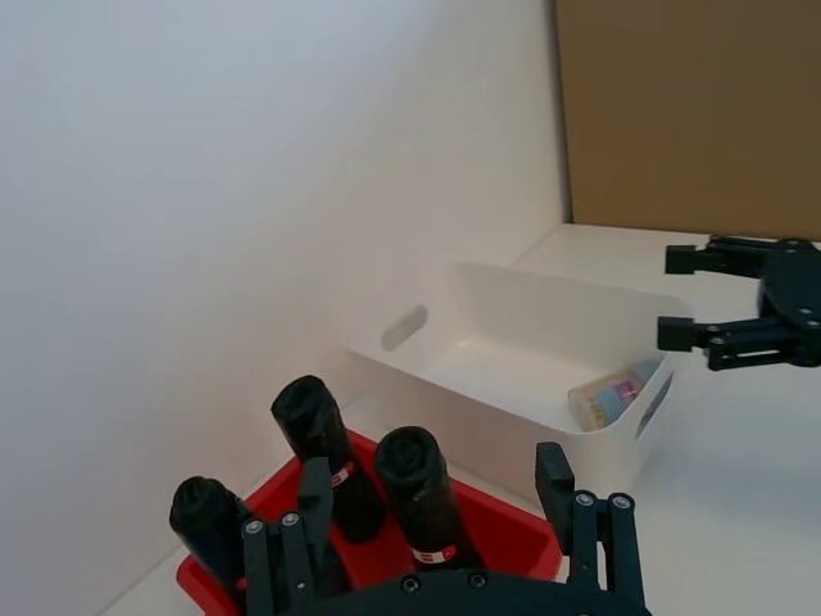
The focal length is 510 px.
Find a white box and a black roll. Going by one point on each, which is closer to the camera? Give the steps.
White box: pixel (475, 356), depth ≈ 62.6 cm
Black roll: pixel (412, 467), depth ≈ 29.2 cm
Comparison: 29.2 < 62.6
Answer: black roll
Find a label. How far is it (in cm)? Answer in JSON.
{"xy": [426, 557], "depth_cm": 31.4}
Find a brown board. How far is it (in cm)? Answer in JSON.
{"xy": [690, 95], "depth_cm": 68.7}
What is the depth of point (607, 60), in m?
0.74
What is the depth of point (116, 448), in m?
0.42
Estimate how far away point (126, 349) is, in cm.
41.8
